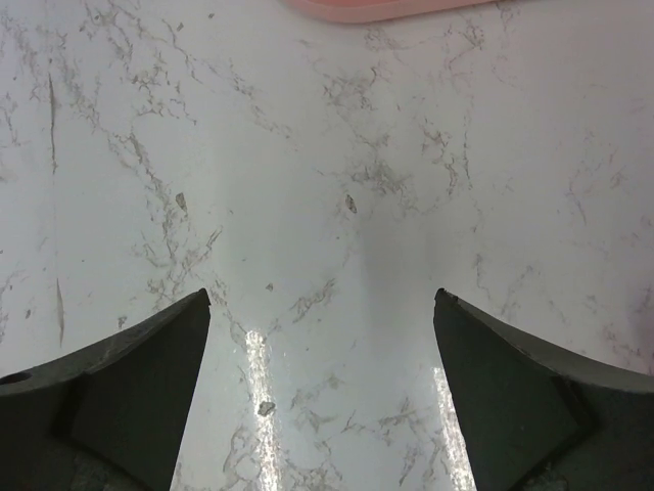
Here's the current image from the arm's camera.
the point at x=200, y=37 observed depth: 314 millimetres
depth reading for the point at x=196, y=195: 299 millimetres
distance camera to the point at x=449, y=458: 247 millimetres
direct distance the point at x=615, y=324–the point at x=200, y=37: 355 millimetres
